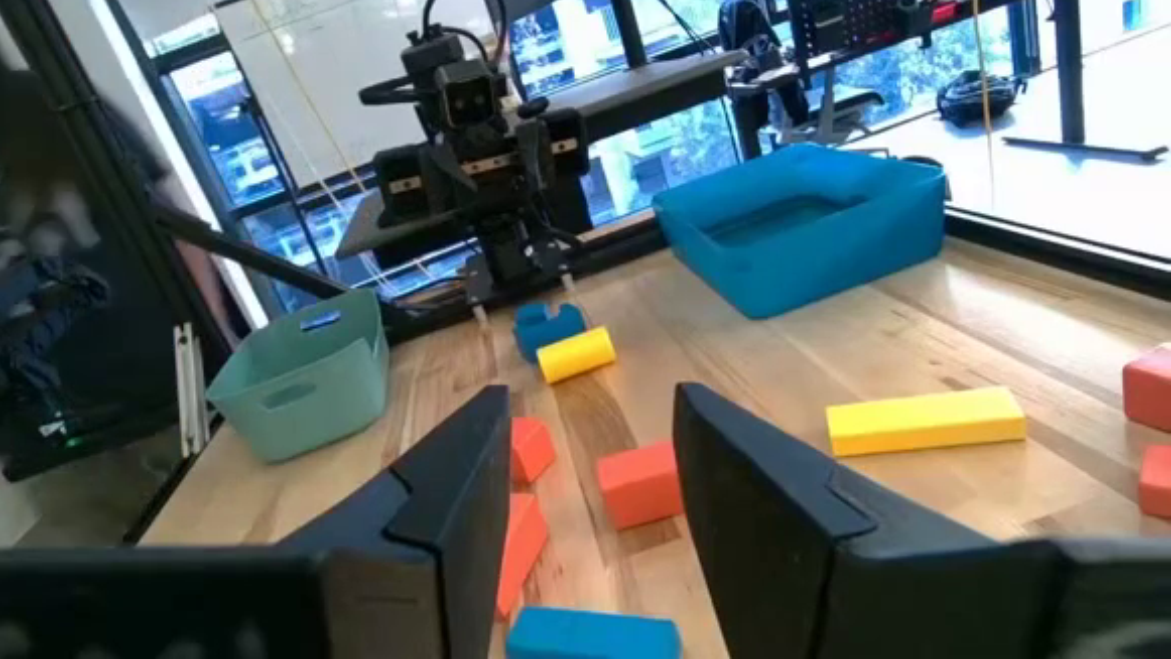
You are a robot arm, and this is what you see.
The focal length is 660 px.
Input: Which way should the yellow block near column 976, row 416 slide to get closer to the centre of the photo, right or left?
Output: left
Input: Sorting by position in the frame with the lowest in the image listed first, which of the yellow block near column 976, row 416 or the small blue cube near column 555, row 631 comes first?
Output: the small blue cube
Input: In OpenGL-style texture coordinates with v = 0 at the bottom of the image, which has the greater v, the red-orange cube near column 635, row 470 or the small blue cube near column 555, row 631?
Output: the red-orange cube
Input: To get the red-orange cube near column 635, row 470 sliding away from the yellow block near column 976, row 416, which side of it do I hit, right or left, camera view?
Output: right
